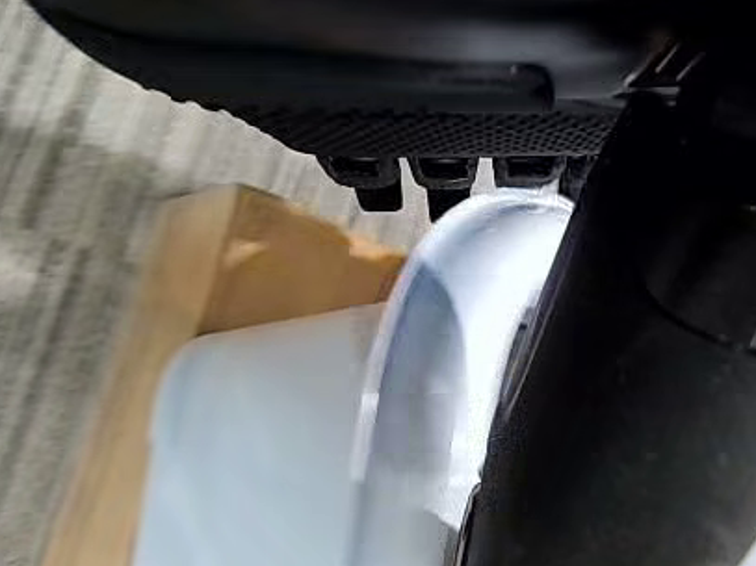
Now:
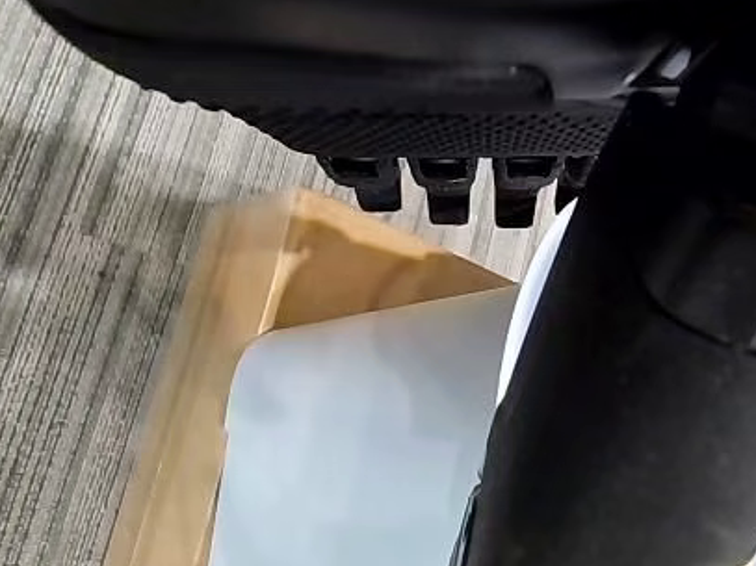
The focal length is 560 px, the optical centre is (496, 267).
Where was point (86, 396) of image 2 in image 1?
[22, 396]
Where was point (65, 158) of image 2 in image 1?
[6, 149]
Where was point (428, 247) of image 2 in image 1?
[388, 250]
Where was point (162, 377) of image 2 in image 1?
[103, 379]
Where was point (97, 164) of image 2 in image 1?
[40, 156]
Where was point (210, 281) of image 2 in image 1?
[158, 280]
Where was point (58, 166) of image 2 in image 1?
out of view
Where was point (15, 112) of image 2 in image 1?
out of view
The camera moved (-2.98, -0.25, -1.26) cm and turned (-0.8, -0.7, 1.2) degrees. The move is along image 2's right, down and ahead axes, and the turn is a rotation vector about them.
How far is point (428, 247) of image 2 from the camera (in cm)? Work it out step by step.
Same point in image 1: (388, 250)
Lens distortion: small
Corrected for the turn = (388, 250) rotated by (0.8, 0.7, -1.2) degrees = (395, 244)
Shift in x = 395 - 428 = -33 px
Pixels from centre = 395 - 496 = -101 px
Depth = (focal length * move right - pixels from centre * move ahead) / shift = (560 * (-2.98) - (-101) * (-1.26)) / (-33) = (-1668.8 - 127.26) / (-33) = -1796.06 / (-33) = 54.4 cm
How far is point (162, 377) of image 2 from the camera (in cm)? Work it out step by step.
Same point in image 1: (103, 379)
Lens distortion: small
Corrected for the turn = (103, 379) rotated by (0.8, 0.7, -1.2) degrees = (117, 378)
Shift in x = 117 - 162 = -45 px
Pixels from centre = 117 - 496 = -379 px
Depth = (focal length * move right - pixels from centre * move ahead) / shift = (560 * (-2.98) - (-379) * (-1.26)) / (-45) = (-1668.8 - 477.54) / (-45) = -2146.34 / (-45) = 47.7 cm
